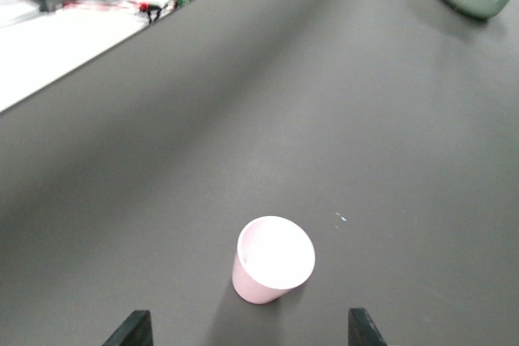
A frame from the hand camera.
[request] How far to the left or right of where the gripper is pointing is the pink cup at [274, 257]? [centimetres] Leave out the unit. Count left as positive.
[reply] -1.2
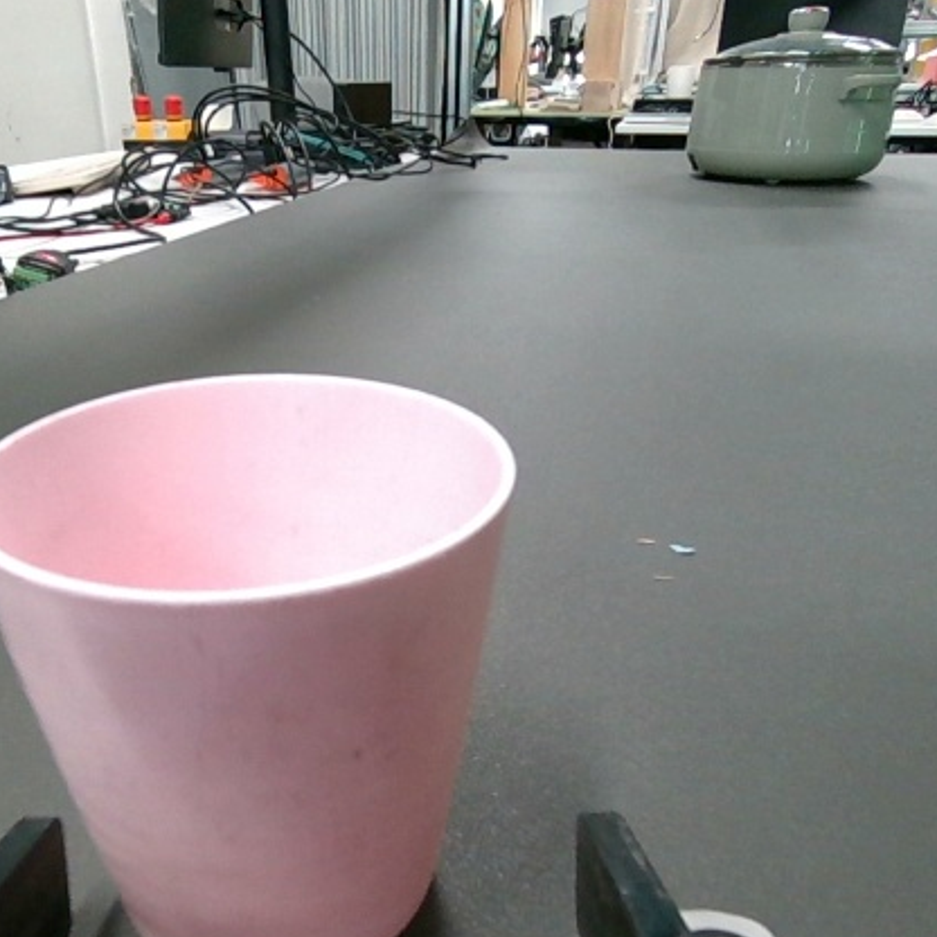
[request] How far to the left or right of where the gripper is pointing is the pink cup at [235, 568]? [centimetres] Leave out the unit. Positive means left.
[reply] +1.7
